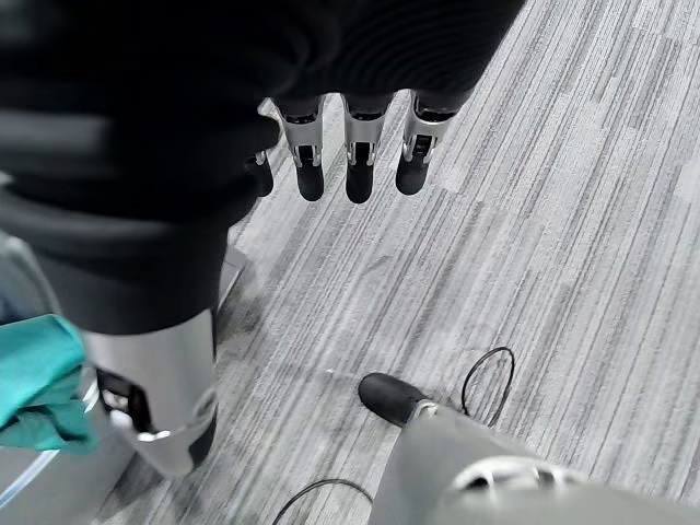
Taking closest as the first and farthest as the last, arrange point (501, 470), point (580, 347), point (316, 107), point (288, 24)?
point (288, 24), point (316, 107), point (501, 470), point (580, 347)

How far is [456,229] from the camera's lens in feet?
2.048

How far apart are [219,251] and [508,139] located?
73.0 centimetres

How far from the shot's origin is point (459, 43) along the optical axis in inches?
2.69

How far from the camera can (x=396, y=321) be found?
1.963 ft

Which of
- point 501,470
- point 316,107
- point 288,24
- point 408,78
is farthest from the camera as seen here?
point 501,470

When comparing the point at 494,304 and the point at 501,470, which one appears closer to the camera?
the point at 501,470

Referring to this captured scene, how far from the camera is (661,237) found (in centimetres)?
57.2

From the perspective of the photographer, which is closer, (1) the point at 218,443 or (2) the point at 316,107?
(2) the point at 316,107

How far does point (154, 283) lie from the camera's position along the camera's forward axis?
0.190 feet

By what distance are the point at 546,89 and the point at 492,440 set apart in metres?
0.718

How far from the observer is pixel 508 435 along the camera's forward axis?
0.538m

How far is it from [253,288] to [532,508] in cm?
54.8

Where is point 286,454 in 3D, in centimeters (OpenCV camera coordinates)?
(-7.7, 29.1, 57.0)

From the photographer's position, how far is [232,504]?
0.565 metres

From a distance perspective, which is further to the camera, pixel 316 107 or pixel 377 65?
pixel 316 107

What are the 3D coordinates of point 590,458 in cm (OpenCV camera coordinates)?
(38.6, 27.2, 51.8)

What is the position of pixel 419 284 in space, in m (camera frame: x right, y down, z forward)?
(0.153, 0.012, 0.608)

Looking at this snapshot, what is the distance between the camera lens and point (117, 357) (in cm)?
6.3

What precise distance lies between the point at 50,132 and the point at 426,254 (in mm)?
612

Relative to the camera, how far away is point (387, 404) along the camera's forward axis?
0.533 meters

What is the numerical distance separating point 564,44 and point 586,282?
0.483 m

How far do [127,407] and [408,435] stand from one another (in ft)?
0.654
